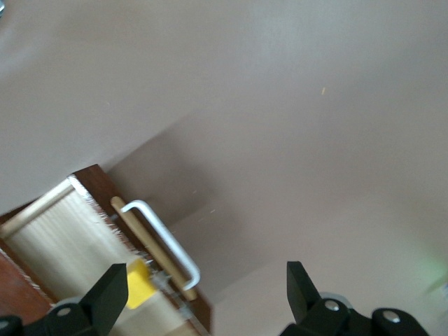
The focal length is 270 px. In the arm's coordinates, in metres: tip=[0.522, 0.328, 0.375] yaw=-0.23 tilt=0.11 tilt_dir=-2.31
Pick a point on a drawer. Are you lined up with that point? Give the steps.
Drawer: pixel (63, 239)
Spot straight below the gripper: (229, 158)
Gap right in the picture ~ -0.268 m
Gap up in the picture ~ -0.112 m
Picture right, in the arm's axes = (cos(yaw), sin(yaw)) = (cos(-0.23), sin(-0.23)) = (0.974, -0.228)
Picture up, in the arm's axes = (-sin(yaw), cos(yaw)) = (0.228, 0.974)
Move = gap right * picture right + gap up * picture up = -0.268 * (0.974, -0.228) + (-0.112) * (0.228, 0.974) = (-0.287, -0.048) m
New position = tip + move = (0.522, 0.328) + (-0.287, -0.048) = (0.235, 0.280) m
Length of the move = sqrt((-0.287)**2 + (-0.048)**2) = 0.291 m
Lined up (within 0.02 m)? 0.291 >= 0.02, so no
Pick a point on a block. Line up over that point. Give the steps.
Block: pixel (138, 285)
Spot straight below the gripper: (229, 158)
Gap right in the picture ~ -0.133 m
Gap up in the picture ~ -0.166 m
Picture right, in the arm's axes = (cos(yaw), sin(yaw)) = (cos(-0.23), sin(-0.23)) = (0.974, -0.228)
Picture up, in the arm's axes = (-sin(yaw), cos(yaw)) = (0.228, 0.974)
Move = gap right * picture right + gap up * picture up = -0.133 * (0.974, -0.228) + (-0.166) * (0.228, 0.974) = (-0.167, -0.131) m
New position = tip + move = (0.522, 0.328) + (-0.167, -0.131) = (0.355, 0.197) m
Length of the move = sqrt((-0.167)**2 + (-0.131)**2) = 0.212 m
Lined up already (within 0.02 m)? 0.212 >= 0.02, so no
